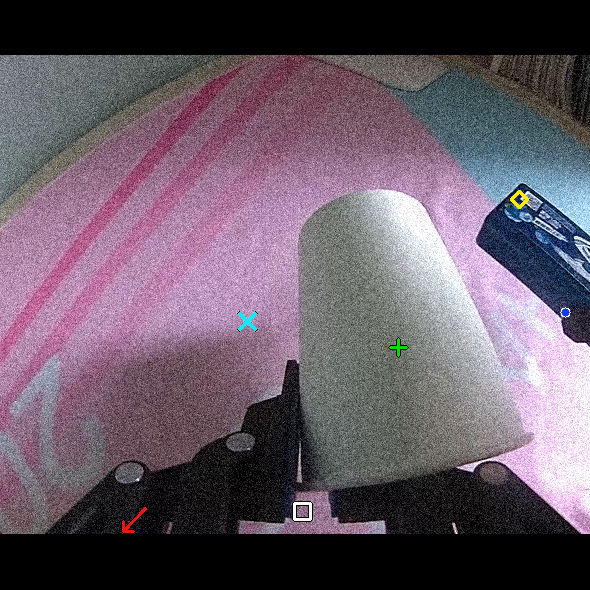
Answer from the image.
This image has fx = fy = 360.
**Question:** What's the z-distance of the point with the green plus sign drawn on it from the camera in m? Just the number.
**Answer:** 0.078

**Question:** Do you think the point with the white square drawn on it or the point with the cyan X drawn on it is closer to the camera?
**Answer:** point with the white square drawn on it

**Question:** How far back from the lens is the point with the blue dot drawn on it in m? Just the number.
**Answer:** 0.131

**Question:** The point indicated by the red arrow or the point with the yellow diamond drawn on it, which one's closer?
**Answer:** point indicated by the red arrow

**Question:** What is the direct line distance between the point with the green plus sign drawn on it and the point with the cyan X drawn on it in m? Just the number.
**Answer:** 0.116

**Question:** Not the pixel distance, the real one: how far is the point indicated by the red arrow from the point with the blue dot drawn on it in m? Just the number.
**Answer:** 0.181

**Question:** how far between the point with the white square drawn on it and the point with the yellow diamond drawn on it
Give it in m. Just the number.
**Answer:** 0.187

